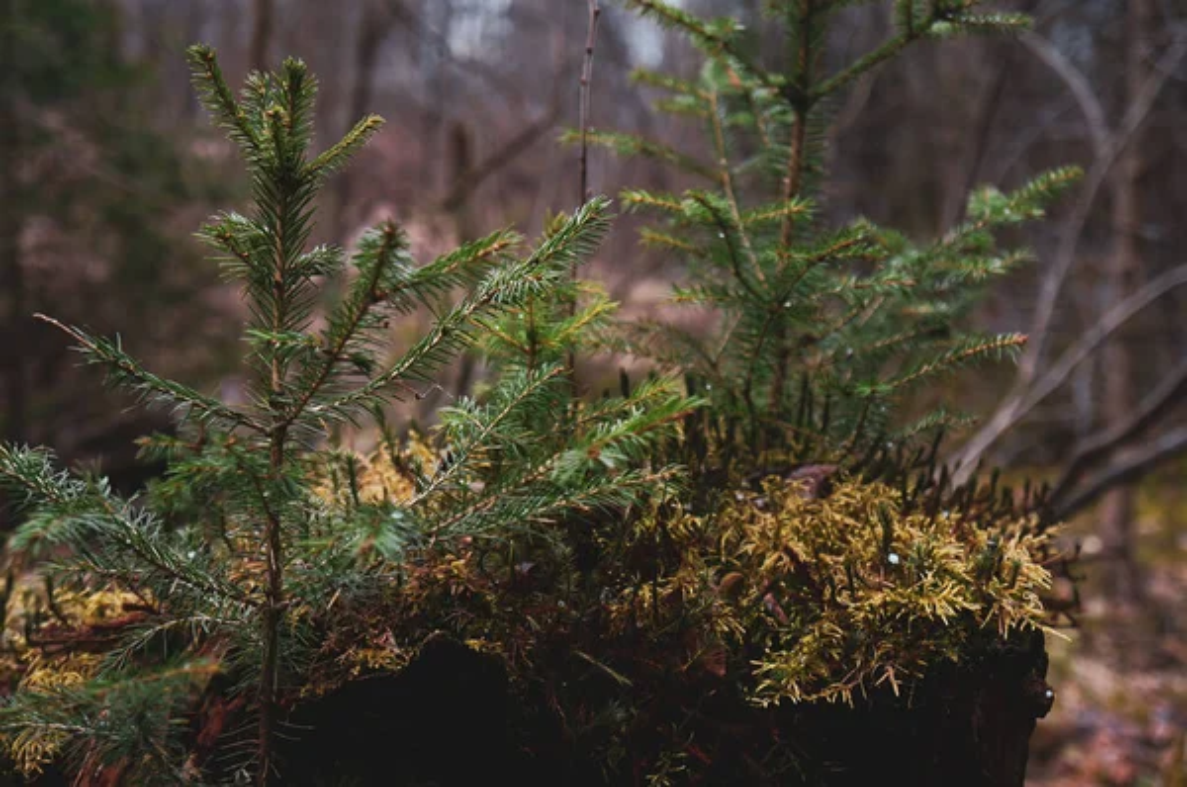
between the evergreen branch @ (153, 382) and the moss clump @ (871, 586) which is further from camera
From the camera's viewpoint, the farther of the evergreen branch @ (153, 382) and the moss clump @ (871, 586) is the moss clump.
